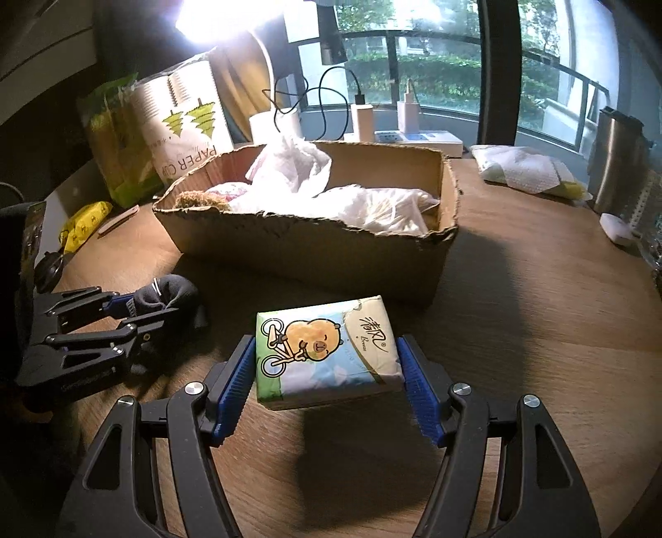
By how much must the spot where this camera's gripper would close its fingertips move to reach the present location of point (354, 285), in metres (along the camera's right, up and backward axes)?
(0.018, 0.026, -0.045)

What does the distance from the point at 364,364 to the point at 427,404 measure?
0.033 m

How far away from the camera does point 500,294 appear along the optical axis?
0.163 metres

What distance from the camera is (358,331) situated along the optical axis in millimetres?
110

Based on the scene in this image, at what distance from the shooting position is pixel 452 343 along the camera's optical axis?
146 mm

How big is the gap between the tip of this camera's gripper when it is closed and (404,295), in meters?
0.064

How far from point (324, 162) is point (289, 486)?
25.4cm

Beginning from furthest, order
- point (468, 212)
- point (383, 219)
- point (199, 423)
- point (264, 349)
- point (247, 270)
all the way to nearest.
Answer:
point (468, 212) → point (247, 270) → point (383, 219) → point (264, 349) → point (199, 423)

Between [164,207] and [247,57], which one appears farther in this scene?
[247,57]

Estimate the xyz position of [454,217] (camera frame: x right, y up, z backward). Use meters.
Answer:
(0.069, 0.028, -0.124)

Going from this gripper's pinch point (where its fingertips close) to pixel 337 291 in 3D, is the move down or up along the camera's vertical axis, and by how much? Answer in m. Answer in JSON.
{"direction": "up", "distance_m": 0.021}

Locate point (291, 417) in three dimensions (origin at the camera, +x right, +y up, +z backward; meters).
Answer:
(-0.021, -0.085, -0.129)

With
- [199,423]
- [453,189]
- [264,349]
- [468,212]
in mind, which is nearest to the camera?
[199,423]

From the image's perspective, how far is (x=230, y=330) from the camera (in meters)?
0.176

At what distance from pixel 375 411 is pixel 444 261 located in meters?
0.094

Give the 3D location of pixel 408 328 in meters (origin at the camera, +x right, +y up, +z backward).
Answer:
(0.054, -0.039, -0.159)

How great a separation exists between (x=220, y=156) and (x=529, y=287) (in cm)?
35.4

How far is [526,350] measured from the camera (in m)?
0.128

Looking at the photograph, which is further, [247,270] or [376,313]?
[247,270]

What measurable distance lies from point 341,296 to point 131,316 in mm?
168

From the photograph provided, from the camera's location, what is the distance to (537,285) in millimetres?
161

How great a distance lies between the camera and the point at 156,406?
0.065 metres

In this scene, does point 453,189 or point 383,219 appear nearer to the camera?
point 453,189

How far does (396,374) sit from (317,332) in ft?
0.128

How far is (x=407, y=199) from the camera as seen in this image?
0.187 meters

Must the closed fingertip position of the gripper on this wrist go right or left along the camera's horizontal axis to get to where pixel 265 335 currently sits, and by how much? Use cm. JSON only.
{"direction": "left", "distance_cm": 3.0}

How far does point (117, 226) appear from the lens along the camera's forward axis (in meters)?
0.341
